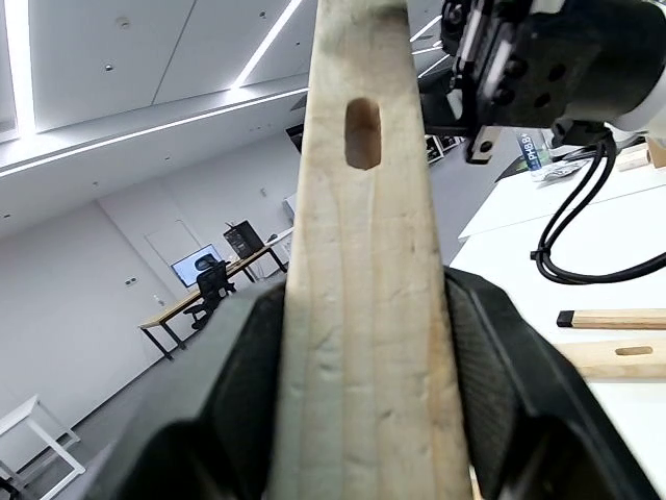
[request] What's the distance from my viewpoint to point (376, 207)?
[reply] It's 8.3 cm away.
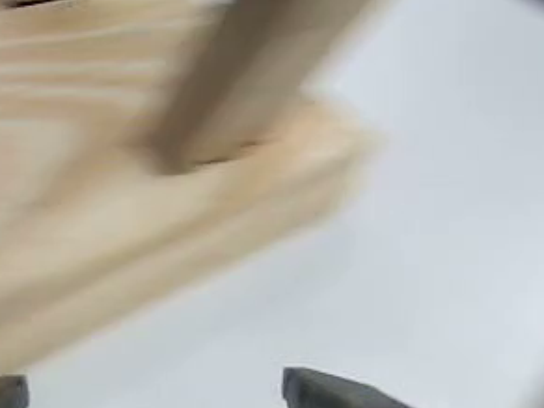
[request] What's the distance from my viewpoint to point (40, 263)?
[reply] It's 12.5 cm away.
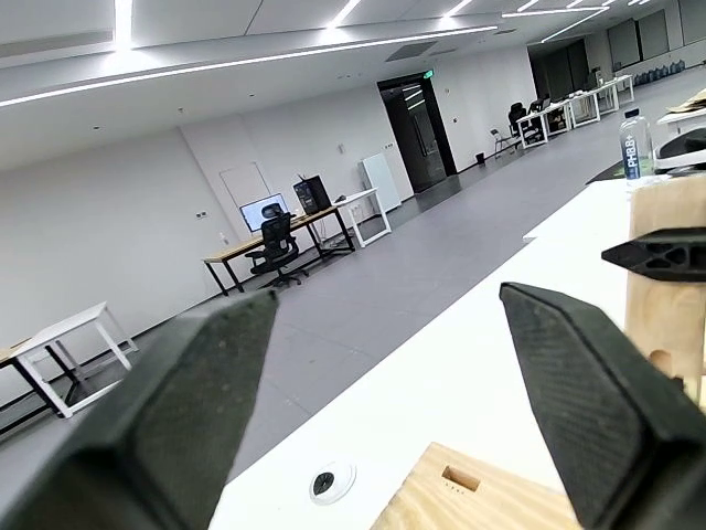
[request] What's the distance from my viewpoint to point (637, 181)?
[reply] It's 86.2 cm away.
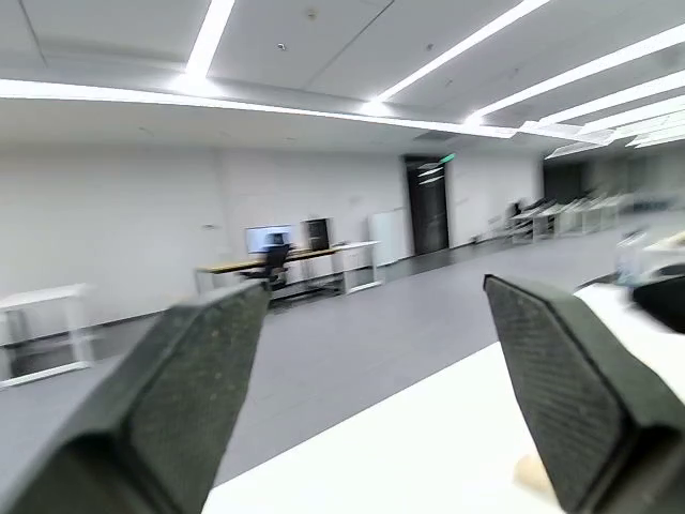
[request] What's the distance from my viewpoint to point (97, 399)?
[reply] It's 5.2 cm away.
